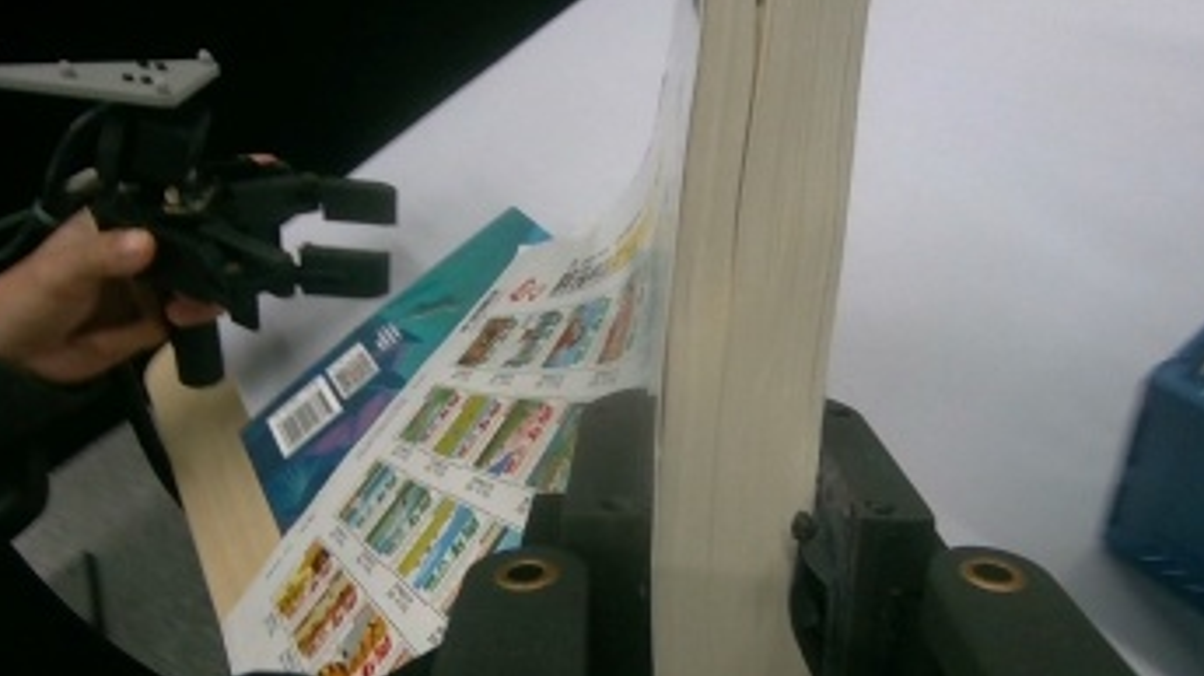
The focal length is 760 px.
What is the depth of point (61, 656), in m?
0.473
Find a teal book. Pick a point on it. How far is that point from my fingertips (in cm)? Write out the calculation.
Where the fingertips would meet: at (703, 444), depth ≈ 11.2 cm
Teal book: at (302, 436), depth ≈ 33.3 cm
Ahead = object depth − fingertip depth = 33.3 − 11.2 = 22.1 cm
Right of the fingertips ≈ -15.8 cm
Down from the fingertips ≈ 0.9 cm
Total distance = √(ahead² + right² + down²) = √(22.1² + (-15.8)² + 0.9²) = 27.2 cm
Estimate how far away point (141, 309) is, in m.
0.381
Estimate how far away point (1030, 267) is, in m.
0.302
